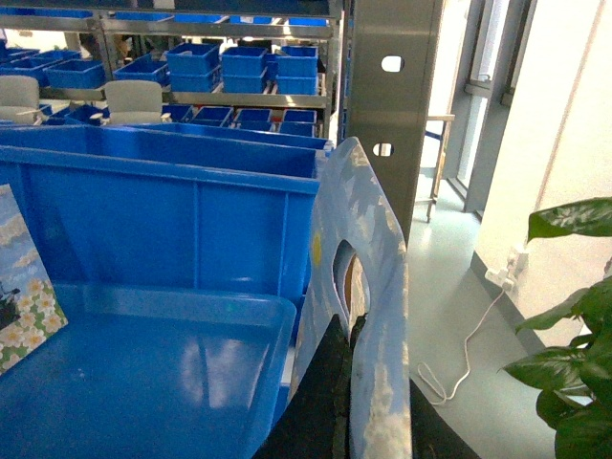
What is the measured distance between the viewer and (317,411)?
6.7cm

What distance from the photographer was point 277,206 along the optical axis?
417mm

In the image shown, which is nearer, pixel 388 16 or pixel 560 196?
pixel 388 16

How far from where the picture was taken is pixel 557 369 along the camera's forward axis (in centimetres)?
85.9

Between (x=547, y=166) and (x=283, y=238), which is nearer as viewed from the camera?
(x=283, y=238)

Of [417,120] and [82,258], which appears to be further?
[82,258]

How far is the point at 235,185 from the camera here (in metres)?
0.407

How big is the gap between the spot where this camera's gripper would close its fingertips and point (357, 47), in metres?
0.173

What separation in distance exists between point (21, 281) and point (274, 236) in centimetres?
24.6

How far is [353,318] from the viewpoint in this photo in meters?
0.097

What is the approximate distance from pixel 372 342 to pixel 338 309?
1.18 inches

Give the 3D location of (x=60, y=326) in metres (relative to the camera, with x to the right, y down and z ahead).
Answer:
(-0.261, 0.091, 0.396)

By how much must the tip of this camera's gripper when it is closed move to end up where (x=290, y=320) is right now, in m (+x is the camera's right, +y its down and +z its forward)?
(-0.034, 0.062, 0.298)

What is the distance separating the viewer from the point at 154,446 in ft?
0.942

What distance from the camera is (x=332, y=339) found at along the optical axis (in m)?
0.086

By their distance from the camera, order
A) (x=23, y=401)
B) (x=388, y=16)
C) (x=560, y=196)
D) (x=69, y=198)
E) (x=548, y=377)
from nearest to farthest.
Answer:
(x=388, y=16), (x=23, y=401), (x=69, y=198), (x=548, y=377), (x=560, y=196)

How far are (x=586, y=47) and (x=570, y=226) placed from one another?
2.399 feet

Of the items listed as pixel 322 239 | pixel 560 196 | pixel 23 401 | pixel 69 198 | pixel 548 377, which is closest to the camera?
pixel 322 239

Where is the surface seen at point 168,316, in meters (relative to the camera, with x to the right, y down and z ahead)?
(-0.166, 0.089, 0.440)

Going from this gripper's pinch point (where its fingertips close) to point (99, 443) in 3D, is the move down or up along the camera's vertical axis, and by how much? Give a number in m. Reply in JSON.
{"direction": "down", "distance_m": 0.130}

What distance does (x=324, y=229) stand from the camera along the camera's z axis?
128mm

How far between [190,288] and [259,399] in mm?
174

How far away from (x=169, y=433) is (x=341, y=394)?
0.283m

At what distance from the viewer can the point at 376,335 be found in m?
0.077

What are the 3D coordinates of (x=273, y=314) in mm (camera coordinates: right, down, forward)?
(-46, 85, 431)

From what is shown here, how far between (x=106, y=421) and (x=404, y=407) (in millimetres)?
320

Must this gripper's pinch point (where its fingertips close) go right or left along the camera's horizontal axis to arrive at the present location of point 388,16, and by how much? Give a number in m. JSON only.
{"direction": "right", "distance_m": 0.031}
